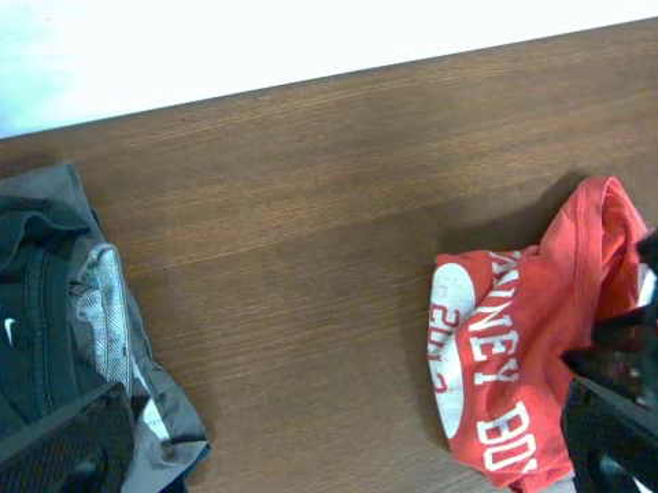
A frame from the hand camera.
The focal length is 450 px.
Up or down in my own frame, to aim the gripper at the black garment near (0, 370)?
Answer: down
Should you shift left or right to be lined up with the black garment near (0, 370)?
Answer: left
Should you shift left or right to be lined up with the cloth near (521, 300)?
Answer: right
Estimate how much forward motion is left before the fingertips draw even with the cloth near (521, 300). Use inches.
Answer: 9.5 in
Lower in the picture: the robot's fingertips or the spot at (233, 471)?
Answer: the spot at (233, 471)
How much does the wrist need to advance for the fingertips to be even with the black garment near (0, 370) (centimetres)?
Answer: 15.0 cm
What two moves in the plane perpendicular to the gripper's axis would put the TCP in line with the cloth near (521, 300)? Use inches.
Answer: right: 5.6 in, then down: 5.1 in
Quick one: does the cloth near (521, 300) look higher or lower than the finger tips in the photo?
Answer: higher
